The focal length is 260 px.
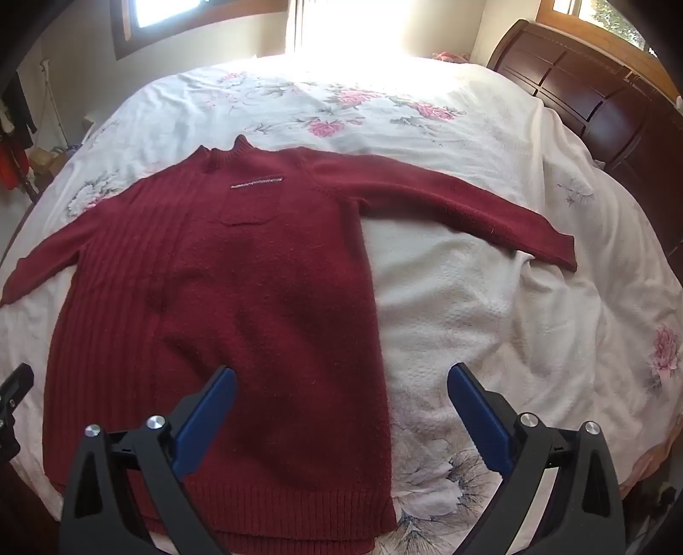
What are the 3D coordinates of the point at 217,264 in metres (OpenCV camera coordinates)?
(-0.144, -0.030, 0.276)

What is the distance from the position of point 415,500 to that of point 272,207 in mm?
374

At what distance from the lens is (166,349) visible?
0.22 metres

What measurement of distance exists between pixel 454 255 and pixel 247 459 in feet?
1.01

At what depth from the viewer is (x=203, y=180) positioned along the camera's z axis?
37.5cm

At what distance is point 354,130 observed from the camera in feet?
1.52

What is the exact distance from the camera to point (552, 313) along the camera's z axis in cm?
26.4

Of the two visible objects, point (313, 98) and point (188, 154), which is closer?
point (188, 154)

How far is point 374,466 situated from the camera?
189 millimetres

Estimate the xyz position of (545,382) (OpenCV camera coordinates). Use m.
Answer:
(0.239, 0.108, 0.226)

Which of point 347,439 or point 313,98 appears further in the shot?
point 313,98

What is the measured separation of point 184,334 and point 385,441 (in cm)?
22.0

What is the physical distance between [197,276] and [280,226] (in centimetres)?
11.7

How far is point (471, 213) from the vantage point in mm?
312

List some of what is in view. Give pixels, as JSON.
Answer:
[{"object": "dark wooden headboard", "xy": [598, 98]}]

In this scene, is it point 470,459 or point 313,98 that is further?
point 313,98

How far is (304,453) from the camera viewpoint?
19.4 centimetres

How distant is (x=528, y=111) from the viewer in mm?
514
